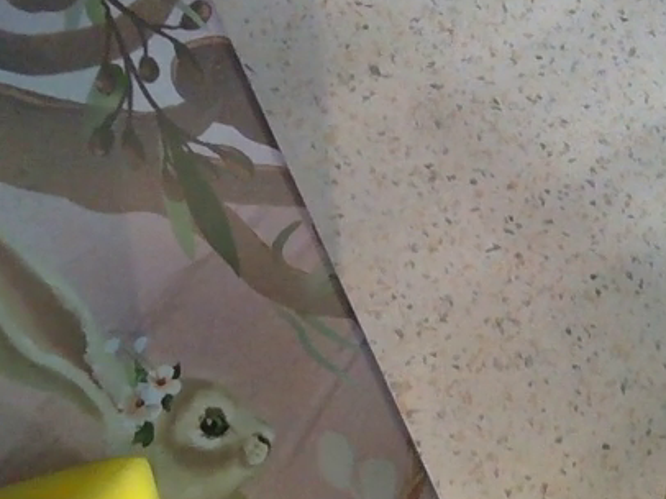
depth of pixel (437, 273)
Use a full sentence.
The range from the camera to pixel (437, 273) is 20.0 centimeters.

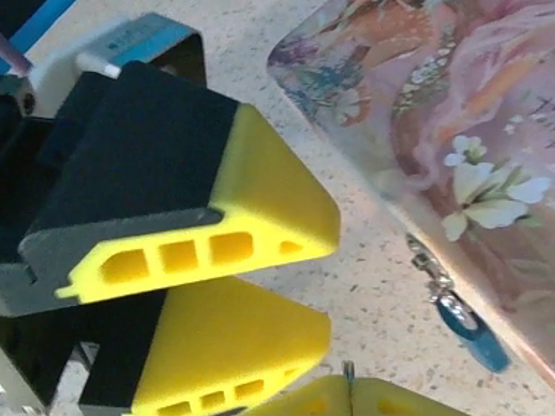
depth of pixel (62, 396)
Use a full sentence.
The range from the camera to pixel (62, 396) is 33.3 centimeters.

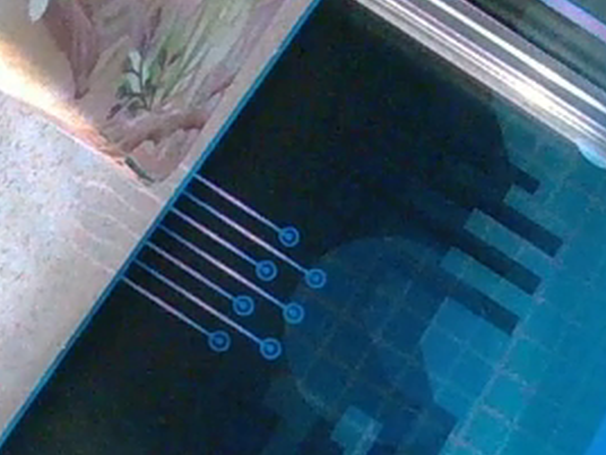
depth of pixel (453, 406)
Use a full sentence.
The range from the camera to pixel (453, 406) is 74.7 centimeters.

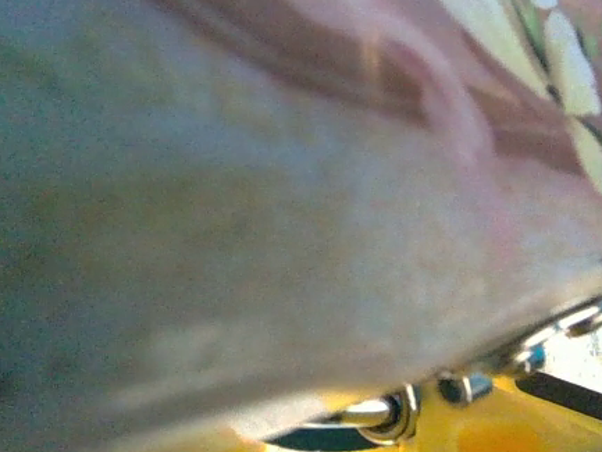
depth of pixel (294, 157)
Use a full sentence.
The range from the camera to pixel (294, 157) is 5.4 centimeters.

